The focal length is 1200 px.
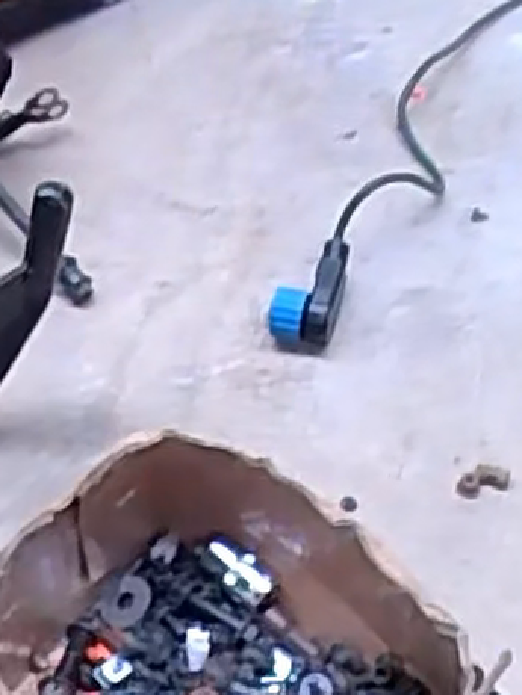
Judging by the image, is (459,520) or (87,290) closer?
(459,520)

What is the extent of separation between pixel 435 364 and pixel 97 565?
24.0 cm

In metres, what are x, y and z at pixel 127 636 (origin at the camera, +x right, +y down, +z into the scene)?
(-0.065, 0.142, 0.582)

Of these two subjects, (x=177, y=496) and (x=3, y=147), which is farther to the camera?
(x=3, y=147)

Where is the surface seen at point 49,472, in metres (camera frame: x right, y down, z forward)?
(-0.116, 0.069, 0.664)

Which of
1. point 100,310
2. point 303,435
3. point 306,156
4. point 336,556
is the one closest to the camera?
point 336,556

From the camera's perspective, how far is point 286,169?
84.0cm

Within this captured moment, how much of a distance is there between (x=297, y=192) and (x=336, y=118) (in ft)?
0.247

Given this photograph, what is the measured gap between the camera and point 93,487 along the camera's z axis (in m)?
0.554

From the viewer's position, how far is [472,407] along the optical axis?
2.268ft

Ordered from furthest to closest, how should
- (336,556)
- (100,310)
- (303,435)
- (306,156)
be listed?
(306,156) > (100,310) > (303,435) > (336,556)

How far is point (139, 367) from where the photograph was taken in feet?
2.376

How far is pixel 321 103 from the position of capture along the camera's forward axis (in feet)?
2.905

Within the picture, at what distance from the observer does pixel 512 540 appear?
2.070ft

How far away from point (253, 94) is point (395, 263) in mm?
206

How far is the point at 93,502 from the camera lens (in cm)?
56.1

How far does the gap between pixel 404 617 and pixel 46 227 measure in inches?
10.31

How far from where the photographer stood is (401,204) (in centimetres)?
80.7

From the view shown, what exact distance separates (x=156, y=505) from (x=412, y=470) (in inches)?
5.80

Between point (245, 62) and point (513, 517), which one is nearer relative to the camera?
point (513, 517)

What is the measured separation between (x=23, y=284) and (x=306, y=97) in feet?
1.143

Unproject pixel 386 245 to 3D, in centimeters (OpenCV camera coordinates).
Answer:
(8.3, -6.7, 78.9)

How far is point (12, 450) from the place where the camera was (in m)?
0.680
